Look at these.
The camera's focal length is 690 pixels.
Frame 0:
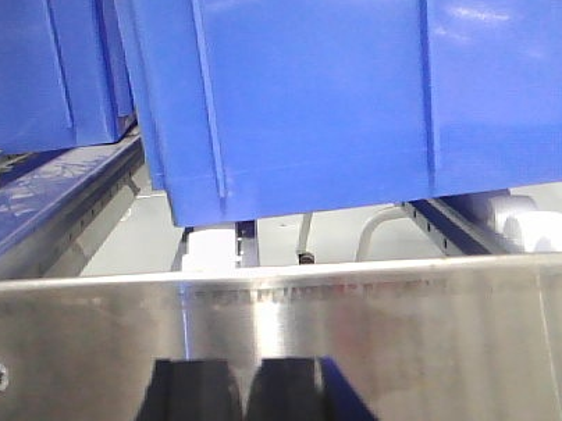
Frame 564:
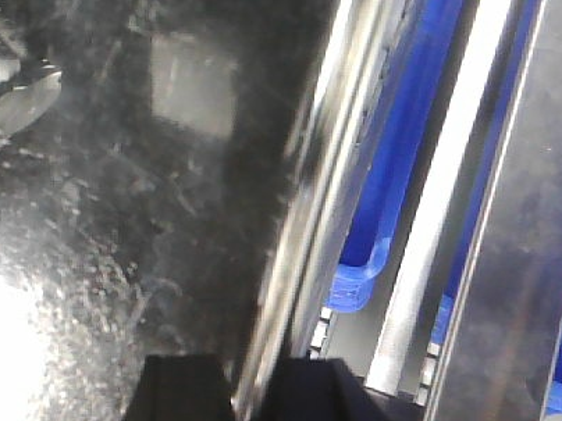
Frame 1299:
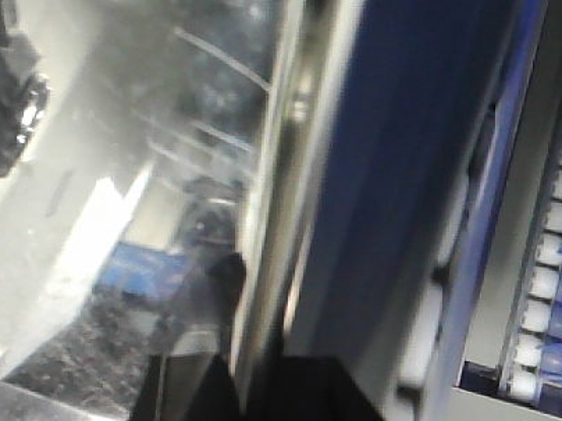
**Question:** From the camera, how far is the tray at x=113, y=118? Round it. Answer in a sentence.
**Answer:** Along the camera's viewing axis, the tray at x=113, y=118 is 19 cm out.

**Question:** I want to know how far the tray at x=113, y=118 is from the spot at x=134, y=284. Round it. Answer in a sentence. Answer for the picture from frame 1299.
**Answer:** The segment joining the tray at x=113, y=118 and the spot at x=134, y=284 has a length of 5 cm.

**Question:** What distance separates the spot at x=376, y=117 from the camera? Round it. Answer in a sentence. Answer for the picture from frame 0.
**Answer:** Looking through the camera, the spot at x=376, y=117 is about 31 cm away.

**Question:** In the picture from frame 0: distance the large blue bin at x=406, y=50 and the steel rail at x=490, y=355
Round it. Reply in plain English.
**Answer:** Straight-line distance, the large blue bin at x=406, y=50 to the steel rail at x=490, y=355: 15 cm.

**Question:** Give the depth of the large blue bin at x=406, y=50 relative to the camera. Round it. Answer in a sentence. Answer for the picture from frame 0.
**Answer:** The distance from the camera to the large blue bin at x=406, y=50 is 30 cm.

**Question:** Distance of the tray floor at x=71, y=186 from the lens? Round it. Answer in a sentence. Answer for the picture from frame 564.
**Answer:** Measured from the camera, the tray floor at x=71, y=186 is 15 cm away.

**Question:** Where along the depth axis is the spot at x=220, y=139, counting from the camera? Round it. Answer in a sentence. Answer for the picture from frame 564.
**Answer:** As far as I can tell, the spot at x=220, y=139 is 14 cm from the camera.

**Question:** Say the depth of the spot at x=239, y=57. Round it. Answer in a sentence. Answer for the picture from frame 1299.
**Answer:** The distance between the lens and the spot at x=239, y=57 is 19 cm.

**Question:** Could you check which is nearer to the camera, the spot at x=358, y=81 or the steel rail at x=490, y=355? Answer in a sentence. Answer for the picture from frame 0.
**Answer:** Between the spot at x=358, y=81 and the steel rail at x=490, y=355, the one closer to the camera is the steel rail at x=490, y=355.

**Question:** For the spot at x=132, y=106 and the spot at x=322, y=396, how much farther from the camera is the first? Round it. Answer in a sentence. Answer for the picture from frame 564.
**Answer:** The distance from the camera to the spot at x=132, y=106 exceeds that to the spot at x=322, y=396 by 5 cm.

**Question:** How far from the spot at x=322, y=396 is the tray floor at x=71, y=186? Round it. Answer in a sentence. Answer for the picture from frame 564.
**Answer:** Taking depth into account, the tray floor at x=71, y=186 and the spot at x=322, y=396 are 8 cm apart.

